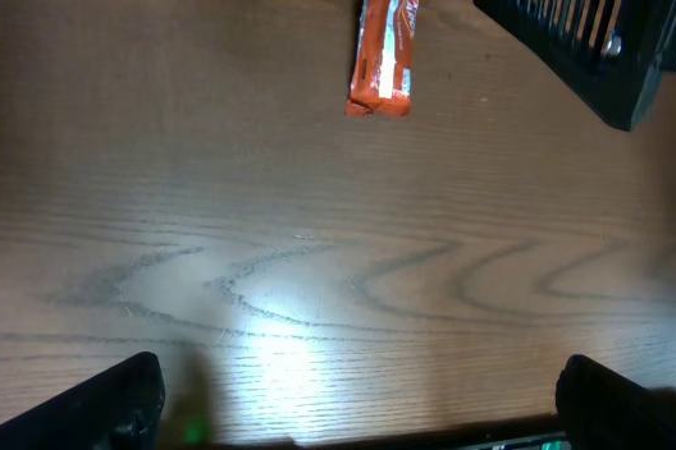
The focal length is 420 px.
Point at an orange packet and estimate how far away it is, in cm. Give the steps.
Location: (382, 77)
Opposite edges: (357, 55), (411, 59)
Span in pixels = sqrt((411 - 357)**2 + (59 - 55)**2) = 54 px
Real span ~ 4.0 cm
Distance = focal length * real span / span in pixels = 420 * 4.0 / 54 = 31.1 cm
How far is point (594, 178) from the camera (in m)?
0.40
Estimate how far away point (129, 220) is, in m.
0.31
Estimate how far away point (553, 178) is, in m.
0.39
